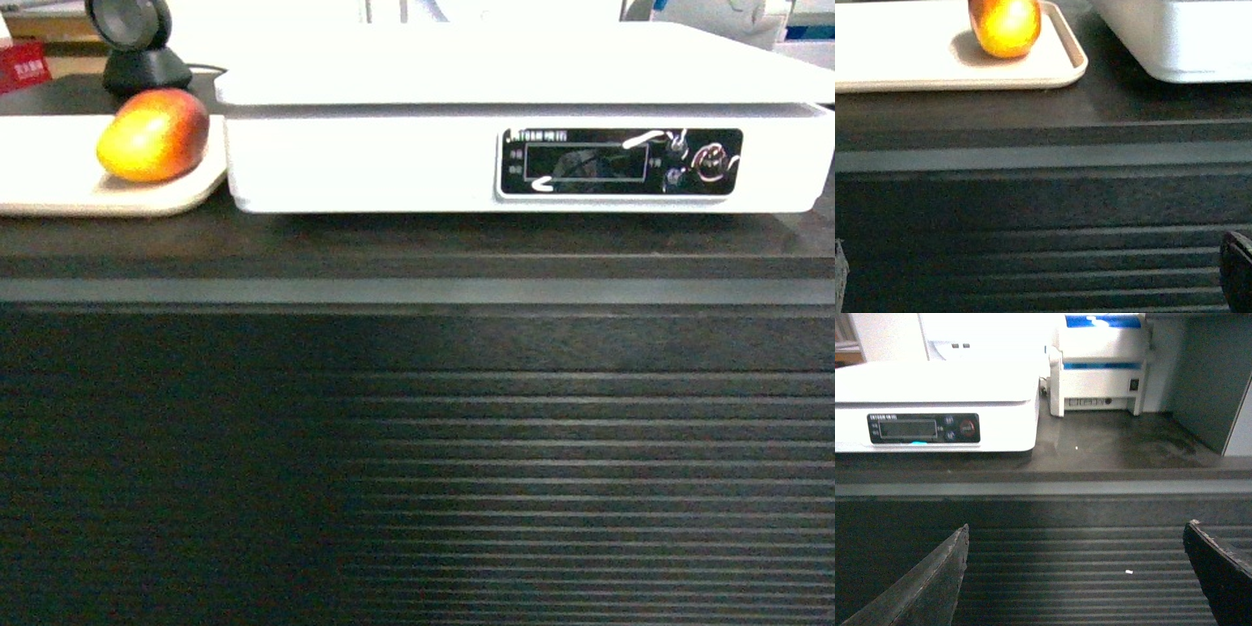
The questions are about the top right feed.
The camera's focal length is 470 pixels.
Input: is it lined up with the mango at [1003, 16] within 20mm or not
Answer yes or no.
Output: no
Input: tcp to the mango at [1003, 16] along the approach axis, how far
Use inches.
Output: The mango at [1003, 16] lies ahead of the gripper tips, along the gripper axis, by 11.8in.
